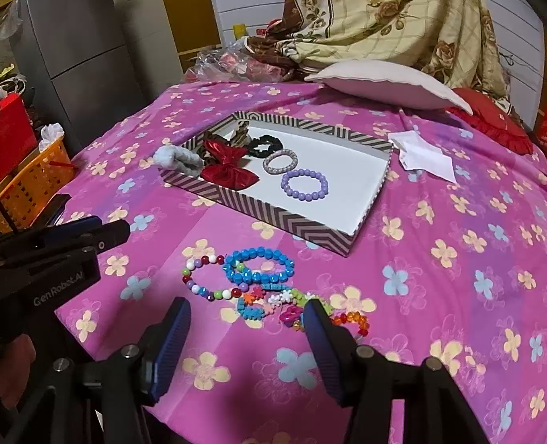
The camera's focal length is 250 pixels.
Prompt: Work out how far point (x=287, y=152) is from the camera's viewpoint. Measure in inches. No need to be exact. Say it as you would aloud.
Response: sixteen inches

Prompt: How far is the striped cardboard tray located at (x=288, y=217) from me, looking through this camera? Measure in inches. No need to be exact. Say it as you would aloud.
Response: eleven inches

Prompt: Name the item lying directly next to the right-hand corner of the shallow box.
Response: A crumpled white tissue or cloth

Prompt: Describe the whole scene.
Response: A bed or similar surface is covered with a purple floral cloth, with a shallow white-lined box and a small pile of colorful beaded jewelry on it. The box holds a few hair accessories and bracelets, while a pale pillow and a yellowish floral fabric are at the back. Black gripper parts reach in from the left and bottom edges.

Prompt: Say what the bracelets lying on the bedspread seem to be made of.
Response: They seem to be made of small colorful beads strung together.

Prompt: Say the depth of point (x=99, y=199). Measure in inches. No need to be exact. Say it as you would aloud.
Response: fifteen inches

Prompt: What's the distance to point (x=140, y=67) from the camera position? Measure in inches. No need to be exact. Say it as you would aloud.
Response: fifty-four inches

